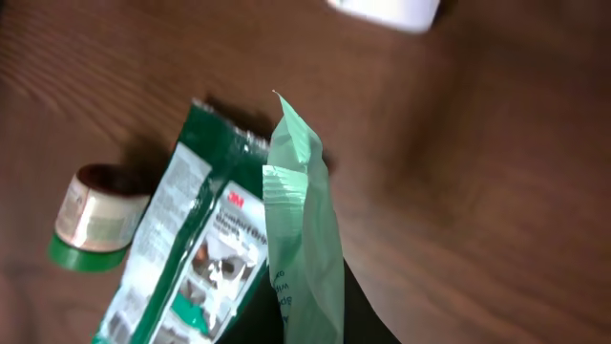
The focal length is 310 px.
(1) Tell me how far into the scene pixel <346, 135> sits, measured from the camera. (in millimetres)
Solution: Depth: 262 millimetres.
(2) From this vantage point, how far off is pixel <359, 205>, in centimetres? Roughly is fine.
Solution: About 26 centimetres.
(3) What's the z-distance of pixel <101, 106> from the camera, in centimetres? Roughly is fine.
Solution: Maybe 34 centimetres.
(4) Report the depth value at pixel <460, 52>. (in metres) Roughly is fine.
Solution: That's 0.23 metres.
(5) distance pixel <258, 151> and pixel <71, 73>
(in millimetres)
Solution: I'd say 260 millimetres.
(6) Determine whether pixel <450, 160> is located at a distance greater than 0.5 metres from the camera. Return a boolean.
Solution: False
